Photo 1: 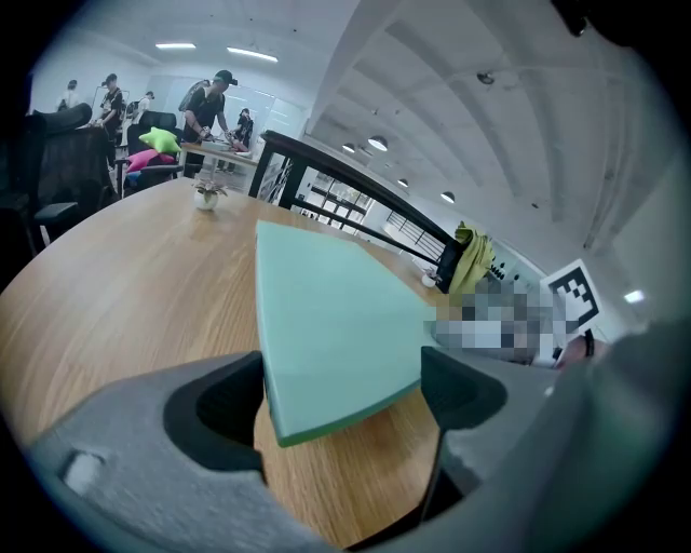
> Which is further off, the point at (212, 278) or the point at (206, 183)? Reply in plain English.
Of the point at (212, 278) and the point at (206, 183), the one with the larger depth is the point at (206, 183).
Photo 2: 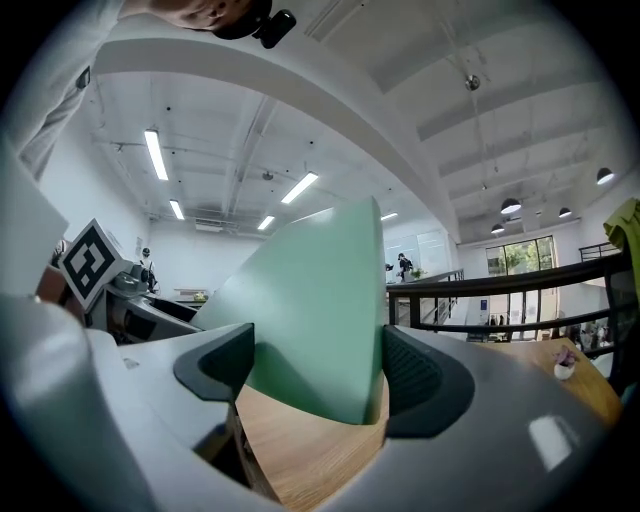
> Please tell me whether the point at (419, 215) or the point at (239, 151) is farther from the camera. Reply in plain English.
From the camera's viewpoint, the farther of the point at (419, 215) and the point at (239, 151) is the point at (419, 215).
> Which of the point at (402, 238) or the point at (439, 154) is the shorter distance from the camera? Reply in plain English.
Looking at the point at (402, 238) and the point at (439, 154), the camera sits closer to the point at (439, 154).
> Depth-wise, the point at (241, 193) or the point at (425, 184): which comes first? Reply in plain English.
Between the point at (241, 193) and the point at (425, 184), the one more in the foreground is the point at (425, 184).
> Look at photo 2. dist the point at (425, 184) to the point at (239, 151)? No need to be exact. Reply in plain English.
A string stretched from the point at (425, 184) to the point at (239, 151) would measure 313 cm.
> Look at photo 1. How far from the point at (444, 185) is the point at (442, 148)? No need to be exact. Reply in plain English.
A straight line from the point at (442, 148) to the point at (444, 185) would be 214 cm long.
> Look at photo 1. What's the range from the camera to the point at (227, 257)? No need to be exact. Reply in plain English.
The camera is separated from the point at (227, 257) by 25 cm.
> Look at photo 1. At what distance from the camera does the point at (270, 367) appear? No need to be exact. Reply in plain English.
The point at (270, 367) has a depth from the camera of 6 cm.
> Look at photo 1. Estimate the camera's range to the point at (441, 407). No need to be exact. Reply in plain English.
The image puts the point at (441, 407) at a depth of 5 cm.
